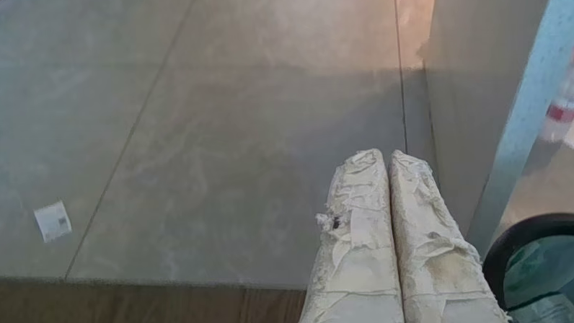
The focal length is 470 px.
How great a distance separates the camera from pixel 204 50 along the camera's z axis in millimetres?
1319

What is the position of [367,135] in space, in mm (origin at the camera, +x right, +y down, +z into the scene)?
(181, -58, 1038)

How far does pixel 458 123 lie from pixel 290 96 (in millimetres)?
497

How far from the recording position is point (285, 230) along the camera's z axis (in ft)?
2.90

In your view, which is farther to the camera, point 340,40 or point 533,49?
point 340,40

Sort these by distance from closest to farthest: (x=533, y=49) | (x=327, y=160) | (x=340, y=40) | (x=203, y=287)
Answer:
(x=533, y=49), (x=203, y=287), (x=327, y=160), (x=340, y=40)

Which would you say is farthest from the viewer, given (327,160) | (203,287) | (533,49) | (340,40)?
(340,40)

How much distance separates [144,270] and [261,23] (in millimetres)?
818

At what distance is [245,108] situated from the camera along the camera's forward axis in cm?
113.8

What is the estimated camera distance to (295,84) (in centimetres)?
118.4

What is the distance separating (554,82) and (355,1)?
1059 mm

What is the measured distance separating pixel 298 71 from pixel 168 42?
39.2cm

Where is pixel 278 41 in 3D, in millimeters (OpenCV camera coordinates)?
(-18, -327, 1321)

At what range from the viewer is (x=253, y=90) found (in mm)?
1183

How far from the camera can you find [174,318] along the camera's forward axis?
0.79 metres

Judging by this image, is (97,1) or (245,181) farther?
(97,1)

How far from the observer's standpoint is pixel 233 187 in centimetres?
97.0

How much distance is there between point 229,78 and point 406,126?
467mm

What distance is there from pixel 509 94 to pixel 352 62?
0.76 meters

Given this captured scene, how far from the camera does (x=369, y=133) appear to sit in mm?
1042

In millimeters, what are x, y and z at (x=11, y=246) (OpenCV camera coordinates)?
(-508, 160, 924)

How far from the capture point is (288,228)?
0.89m

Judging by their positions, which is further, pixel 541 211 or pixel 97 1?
pixel 97 1
